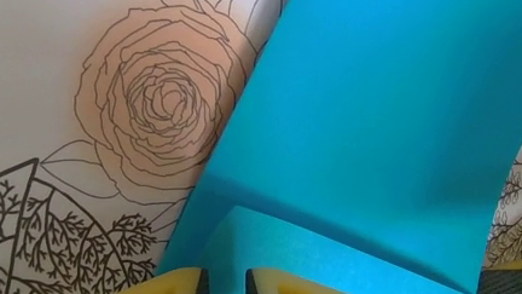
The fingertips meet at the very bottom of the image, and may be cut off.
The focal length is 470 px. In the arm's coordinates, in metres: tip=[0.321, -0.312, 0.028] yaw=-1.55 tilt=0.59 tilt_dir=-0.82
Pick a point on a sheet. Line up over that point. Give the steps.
Sheet: at (398, 92)
Going straight down, the gripper lands at: (205, 269)
Gap right in the image ≈ 0.054 m
Gap up in the image ≈ 0.038 m
Image right, in the arm's axes = (cos(yaw), sin(yaw)) = (cos(-1.55), sin(-1.55)) = (0.021, -1.000)
Image up, in the arm's axes = (-sin(yaw), cos(yaw)) = (1.000, 0.021)
Move = gap right × image right + gap up × image up = 0.054 × (0.021, -1.000) + 0.038 × (1.000, 0.021) = (0.039, -0.053) m
New position = tip + move = (0.321, -0.312) + (0.039, -0.053) = (0.360, -0.365) m
Length of the move = √(0.039² + (-0.053)²) = 0.066 m
Lined up before the move (within 0.02 m)? 0.066 ≥ 0.02, so no
